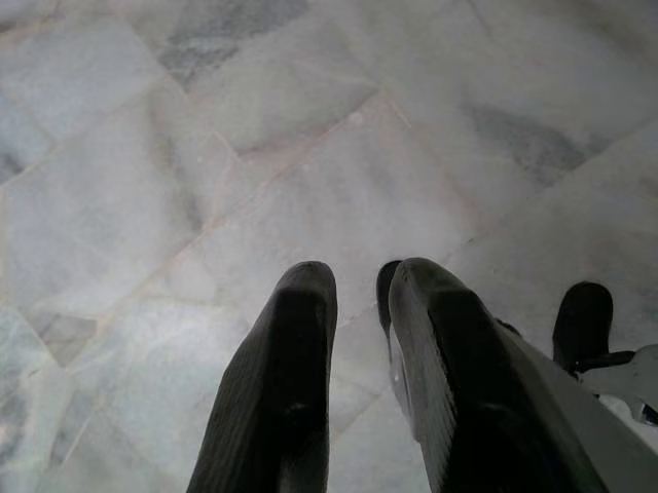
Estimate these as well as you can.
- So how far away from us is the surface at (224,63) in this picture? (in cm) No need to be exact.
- 69 centimeters or so.
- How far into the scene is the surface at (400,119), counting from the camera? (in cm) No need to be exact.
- The surface at (400,119) sits about 66 centimeters away.
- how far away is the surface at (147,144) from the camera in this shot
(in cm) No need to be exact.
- It's 69 centimeters away.
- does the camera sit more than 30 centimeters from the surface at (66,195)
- yes
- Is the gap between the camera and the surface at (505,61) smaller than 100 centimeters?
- yes
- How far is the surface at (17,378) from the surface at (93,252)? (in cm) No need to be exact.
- I'd say 25 centimeters.
